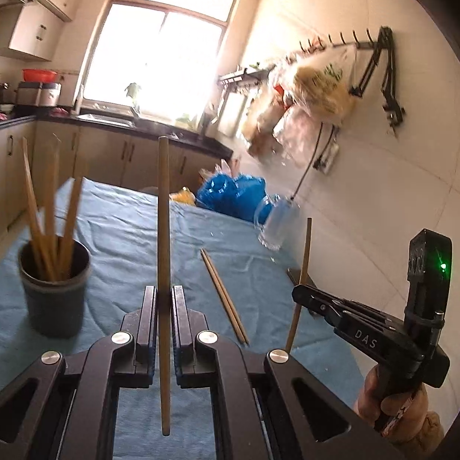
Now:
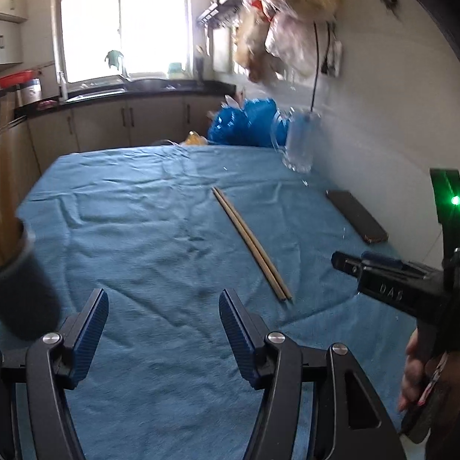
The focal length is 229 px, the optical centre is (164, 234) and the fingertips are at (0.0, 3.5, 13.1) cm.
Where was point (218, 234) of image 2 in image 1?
[201, 288]
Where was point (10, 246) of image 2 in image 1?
[64, 263]
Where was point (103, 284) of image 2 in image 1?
[116, 306]
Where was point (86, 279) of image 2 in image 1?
[103, 299]
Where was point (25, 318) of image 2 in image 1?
[61, 323]
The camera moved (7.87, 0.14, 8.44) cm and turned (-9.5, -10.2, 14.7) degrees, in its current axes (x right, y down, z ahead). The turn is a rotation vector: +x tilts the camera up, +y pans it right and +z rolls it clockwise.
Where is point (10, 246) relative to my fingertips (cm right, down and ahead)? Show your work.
Same point in image 1: (64, 263)
Lens distortion: too large to triangulate
Depth ≈ 17.2 cm
Right of the camera ≈ -13.9 cm
Down from the camera ≈ 1.1 cm
Offset = (right, down, depth) - fingertips = (-13.9, 1.1, 17.2) - (0.0, 3.5, 13.1) = (-13.9, -2.4, 4.1) cm
Between the fingers? no
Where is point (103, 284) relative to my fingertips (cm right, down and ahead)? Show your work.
Same point in image 1: (116, 306)
Lens distortion: small
Without the rotation = (116, 306) rotated by (9.5, 10.2, -14.7) degrees = (172, 270)
Parallax in x = 172 - 103 = 69 px
Pixels from centre = 172 - 164 = 8 px
Depth = (focal length * move right - pixels from centre * move ahead) / parallax = (229 * 7.87 - 8 * 8.44) / 69 = (1802.23 - 67.52) / 69 = 1734.71 / 69 = 25.1 cm
Right of the camera ≈ -7.0 cm
Down from the camera ≈ 5.7 cm
Offset = (right, down, depth) - fingertips = (-7.0, 5.7, 25.1) - (0.0, 3.5, 13.1) = (-7.0, 2.2, 12.0) cm
Between the fingers? no
